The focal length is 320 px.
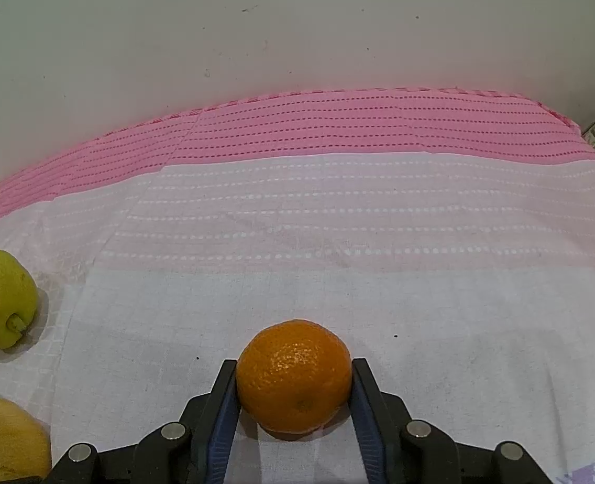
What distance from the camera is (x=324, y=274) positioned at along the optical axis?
0.596 ft

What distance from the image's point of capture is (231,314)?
0.17m

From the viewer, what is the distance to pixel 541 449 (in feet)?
0.29

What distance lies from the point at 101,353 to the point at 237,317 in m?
0.08

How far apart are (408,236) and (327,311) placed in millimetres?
70

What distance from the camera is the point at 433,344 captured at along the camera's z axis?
0.14 metres

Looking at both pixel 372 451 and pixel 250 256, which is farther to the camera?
pixel 250 256

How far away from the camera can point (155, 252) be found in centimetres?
21.4

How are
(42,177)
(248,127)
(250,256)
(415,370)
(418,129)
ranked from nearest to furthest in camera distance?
(415,370) < (250,256) < (418,129) < (248,127) < (42,177)

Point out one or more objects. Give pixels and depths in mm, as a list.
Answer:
- small orange tangerine [294,382]: 95 mm
- cloth [374,245]: 188 mm

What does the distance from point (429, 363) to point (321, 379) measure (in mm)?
63

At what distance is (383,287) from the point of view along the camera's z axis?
16.6cm

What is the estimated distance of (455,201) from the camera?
0.667 ft

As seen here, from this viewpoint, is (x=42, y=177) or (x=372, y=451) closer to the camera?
(x=372, y=451)

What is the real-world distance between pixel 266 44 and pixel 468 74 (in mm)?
250

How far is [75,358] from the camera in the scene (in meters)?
0.15

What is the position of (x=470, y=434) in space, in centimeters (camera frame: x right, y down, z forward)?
(7.3, 7.6, 10.2)

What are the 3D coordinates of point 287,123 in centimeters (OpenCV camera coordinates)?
(-1.0, -12.1, 31.5)
